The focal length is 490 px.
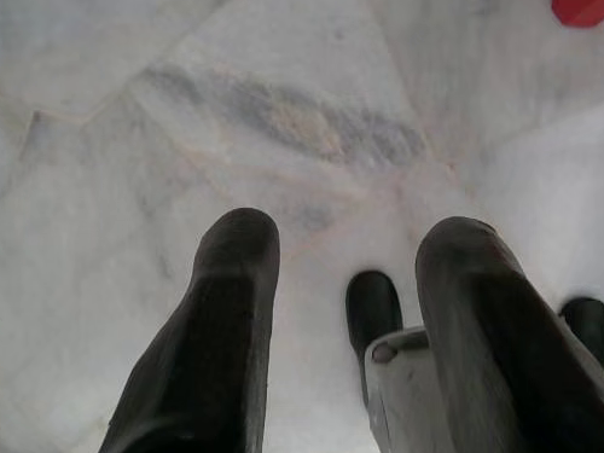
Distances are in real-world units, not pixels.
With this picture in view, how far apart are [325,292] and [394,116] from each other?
0.25 meters

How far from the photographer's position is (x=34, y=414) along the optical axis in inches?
25.65

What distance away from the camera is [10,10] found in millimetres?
663

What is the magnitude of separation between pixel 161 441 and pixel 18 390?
0.70 m

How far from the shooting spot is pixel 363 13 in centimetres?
65.0

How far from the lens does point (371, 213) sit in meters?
0.64

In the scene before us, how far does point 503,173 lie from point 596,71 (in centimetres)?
19.1

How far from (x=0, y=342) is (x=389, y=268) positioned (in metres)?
0.53

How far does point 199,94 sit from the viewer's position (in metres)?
0.65

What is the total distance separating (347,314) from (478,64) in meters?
0.38

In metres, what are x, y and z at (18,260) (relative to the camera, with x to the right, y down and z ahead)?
(-0.379, 0.045, 0.656)

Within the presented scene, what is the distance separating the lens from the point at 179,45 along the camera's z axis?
656 millimetres

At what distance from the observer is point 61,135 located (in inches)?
25.92

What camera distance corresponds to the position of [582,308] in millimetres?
628

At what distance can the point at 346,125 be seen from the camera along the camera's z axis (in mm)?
647

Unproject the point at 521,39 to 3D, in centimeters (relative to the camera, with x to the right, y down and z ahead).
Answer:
(29.9, -25.5, 64.5)

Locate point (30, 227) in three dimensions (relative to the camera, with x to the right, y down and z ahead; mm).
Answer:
(-363, 2, 657)

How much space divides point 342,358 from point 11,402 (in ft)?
1.46
